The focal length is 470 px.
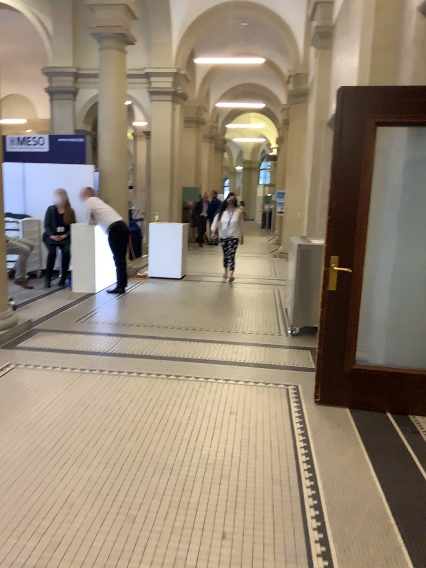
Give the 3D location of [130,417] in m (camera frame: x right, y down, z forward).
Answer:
(-0.53, 0.92, 3.10)

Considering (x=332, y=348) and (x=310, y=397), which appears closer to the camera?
(x=332, y=348)

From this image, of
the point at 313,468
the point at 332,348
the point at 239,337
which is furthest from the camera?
the point at 239,337

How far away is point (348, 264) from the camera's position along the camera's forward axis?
3182mm

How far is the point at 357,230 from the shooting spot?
3164 mm

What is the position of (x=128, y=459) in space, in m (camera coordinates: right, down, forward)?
(-0.46, 1.00, 2.61)

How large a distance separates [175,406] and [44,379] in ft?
3.61

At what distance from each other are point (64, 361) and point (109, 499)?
6.85 ft

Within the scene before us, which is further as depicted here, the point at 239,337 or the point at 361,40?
the point at 239,337

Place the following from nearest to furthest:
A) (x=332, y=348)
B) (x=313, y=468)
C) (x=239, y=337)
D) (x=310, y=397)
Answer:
1. (x=313, y=468)
2. (x=332, y=348)
3. (x=310, y=397)
4. (x=239, y=337)

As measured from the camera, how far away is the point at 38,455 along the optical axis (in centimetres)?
262

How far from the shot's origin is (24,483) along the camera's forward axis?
7.78 feet

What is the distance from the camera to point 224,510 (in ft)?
7.21

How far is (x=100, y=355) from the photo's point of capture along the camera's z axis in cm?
433

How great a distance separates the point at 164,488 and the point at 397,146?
2.90 meters

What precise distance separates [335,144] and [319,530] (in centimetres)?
228

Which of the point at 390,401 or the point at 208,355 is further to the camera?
the point at 208,355

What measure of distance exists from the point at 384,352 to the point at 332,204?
1225mm

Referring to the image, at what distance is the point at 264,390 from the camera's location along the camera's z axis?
366 cm

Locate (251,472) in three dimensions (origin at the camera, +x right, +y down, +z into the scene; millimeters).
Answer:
(206, 1039, 2516)

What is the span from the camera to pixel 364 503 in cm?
227

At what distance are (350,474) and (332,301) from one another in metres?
1.13

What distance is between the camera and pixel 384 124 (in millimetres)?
3029
